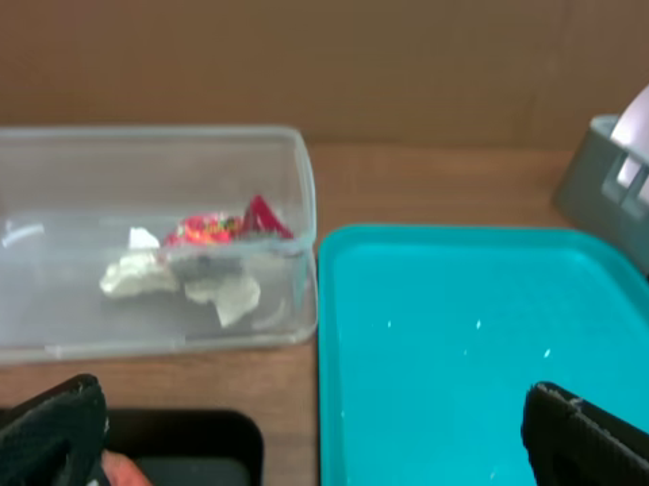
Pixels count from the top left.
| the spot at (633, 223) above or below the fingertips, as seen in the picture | above |
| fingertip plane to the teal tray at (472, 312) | 248 mm |
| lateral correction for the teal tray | right 137 mm |
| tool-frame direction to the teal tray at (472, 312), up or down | down |
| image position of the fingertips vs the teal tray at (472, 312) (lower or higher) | lower |
